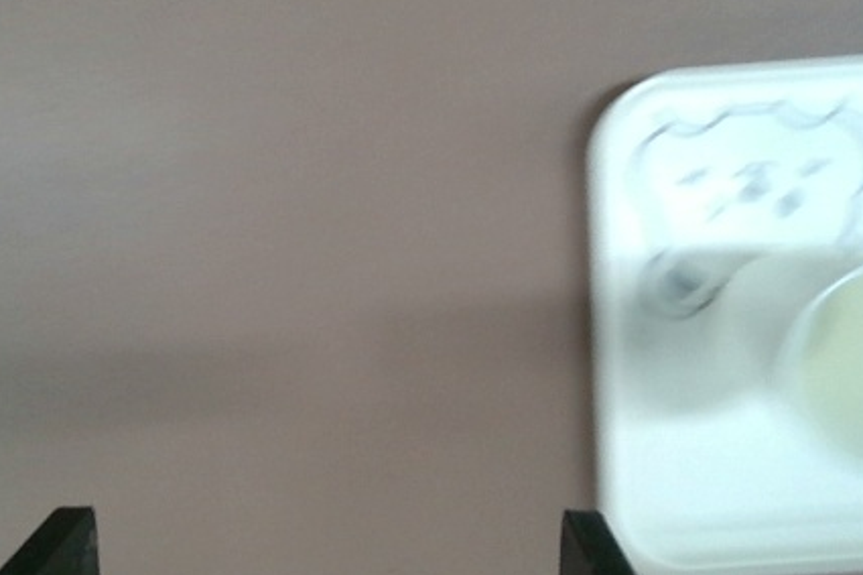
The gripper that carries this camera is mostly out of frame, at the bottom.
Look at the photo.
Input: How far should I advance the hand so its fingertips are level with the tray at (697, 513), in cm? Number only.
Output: 18.3
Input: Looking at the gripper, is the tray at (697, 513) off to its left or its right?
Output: right
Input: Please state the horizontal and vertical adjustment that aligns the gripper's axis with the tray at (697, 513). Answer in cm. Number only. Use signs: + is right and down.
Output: [15.4, 7.0]
